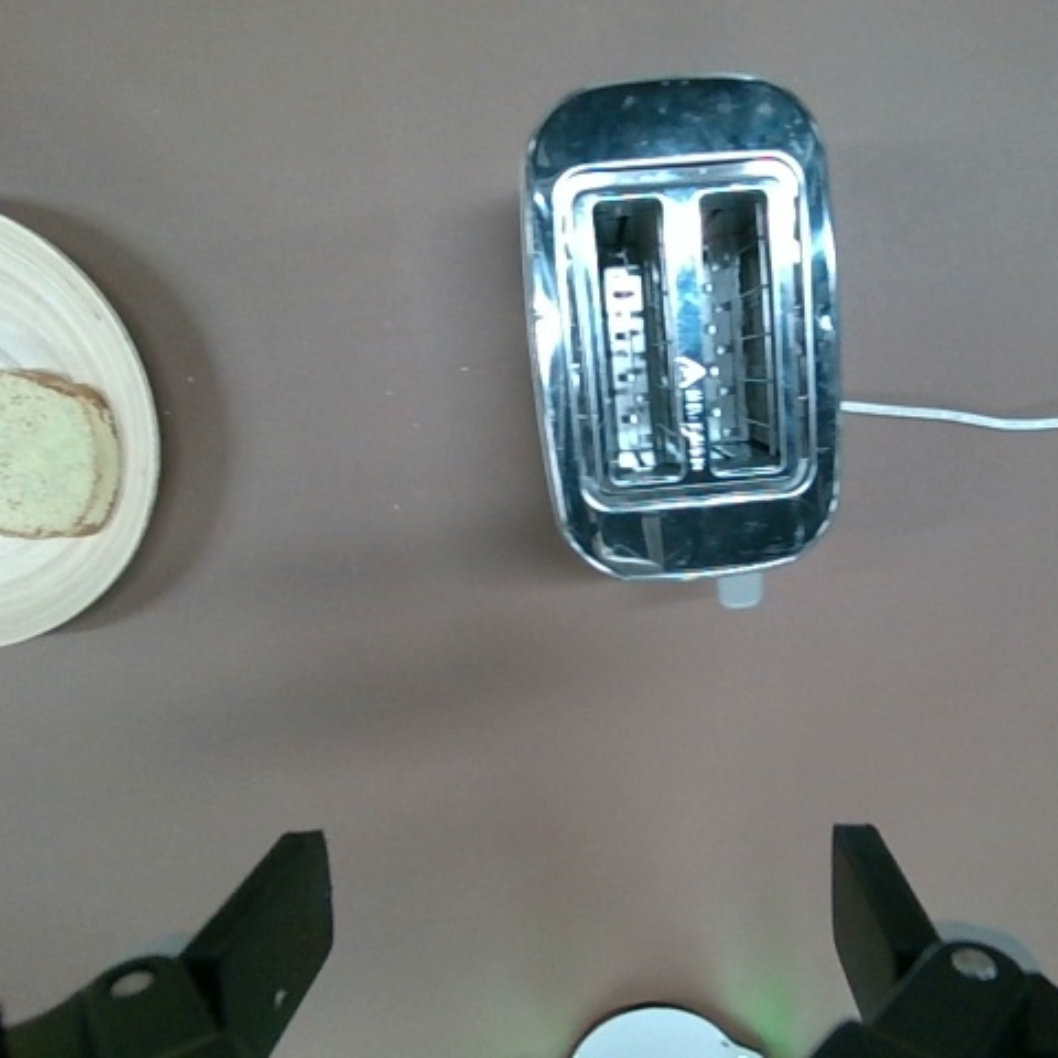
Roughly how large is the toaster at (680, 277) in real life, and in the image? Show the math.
True span ≈ 24.5 cm
Endpoints: (668, 80), (699, 577)
Apparent span = √((699 − 668)² + (577 − 80)²) = 498 px
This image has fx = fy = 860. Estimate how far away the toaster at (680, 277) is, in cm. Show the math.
Depth = focal length × true span ÷ apparent span = 860 × 24.5 ÷ 498 = 42.3 cm
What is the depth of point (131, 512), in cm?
56.5
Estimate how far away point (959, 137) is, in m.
0.59
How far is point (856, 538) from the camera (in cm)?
63.7
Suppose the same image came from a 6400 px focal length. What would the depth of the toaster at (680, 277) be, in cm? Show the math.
Depth = focal length × true span ÷ apparent span = 6400 × 24.5 ÷ 498 = 314.9 cm
